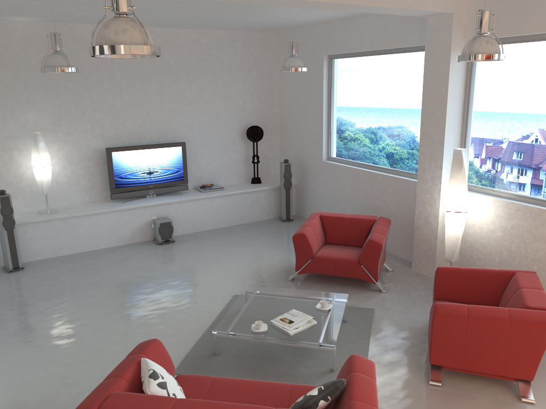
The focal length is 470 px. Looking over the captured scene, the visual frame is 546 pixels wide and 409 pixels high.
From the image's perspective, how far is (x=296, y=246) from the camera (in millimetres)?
6114

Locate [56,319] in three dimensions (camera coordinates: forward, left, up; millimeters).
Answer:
(5356, 2449, -1301)

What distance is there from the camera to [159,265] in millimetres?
6905

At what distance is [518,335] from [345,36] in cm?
524

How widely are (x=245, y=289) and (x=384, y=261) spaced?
2155mm

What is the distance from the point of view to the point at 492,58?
3.90 m

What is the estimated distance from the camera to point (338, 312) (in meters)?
4.78

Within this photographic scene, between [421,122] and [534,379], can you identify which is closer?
[534,379]

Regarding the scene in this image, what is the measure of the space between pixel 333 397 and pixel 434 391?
152 centimetres

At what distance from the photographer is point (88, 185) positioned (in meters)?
7.94

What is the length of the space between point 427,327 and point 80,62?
6.38 m

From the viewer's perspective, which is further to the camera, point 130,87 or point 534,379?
point 130,87

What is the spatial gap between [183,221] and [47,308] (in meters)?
3.04

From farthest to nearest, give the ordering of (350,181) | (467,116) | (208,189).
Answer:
(208,189) → (350,181) → (467,116)

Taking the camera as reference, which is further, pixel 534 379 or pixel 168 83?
pixel 168 83

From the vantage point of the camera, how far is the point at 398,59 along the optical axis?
6702mm

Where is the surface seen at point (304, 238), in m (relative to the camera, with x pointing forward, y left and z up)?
(6.06, -0.40, -0.44)

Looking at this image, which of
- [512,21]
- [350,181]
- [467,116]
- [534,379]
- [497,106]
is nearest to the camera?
[534,379]

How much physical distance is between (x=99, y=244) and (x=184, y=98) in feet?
9.63

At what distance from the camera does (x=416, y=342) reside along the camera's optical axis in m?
4.75

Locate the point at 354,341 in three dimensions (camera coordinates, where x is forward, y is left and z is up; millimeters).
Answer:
(4787, -823, -1385)

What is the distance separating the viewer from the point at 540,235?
512 centimetres

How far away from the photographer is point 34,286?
624cm
